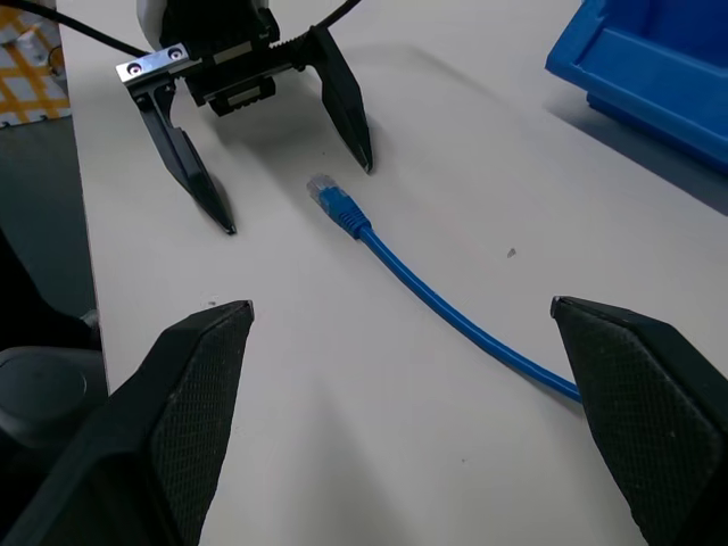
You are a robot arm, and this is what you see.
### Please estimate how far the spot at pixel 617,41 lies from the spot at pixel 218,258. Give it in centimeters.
20.3 centimeters

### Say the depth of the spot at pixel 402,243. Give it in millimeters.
201 millimeters

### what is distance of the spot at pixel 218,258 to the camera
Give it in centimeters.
20.6 centimeters

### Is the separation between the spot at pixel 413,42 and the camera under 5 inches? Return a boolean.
False

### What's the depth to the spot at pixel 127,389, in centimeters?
6.4 centimeters

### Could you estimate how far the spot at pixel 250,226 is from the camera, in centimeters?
21.6 centimeters

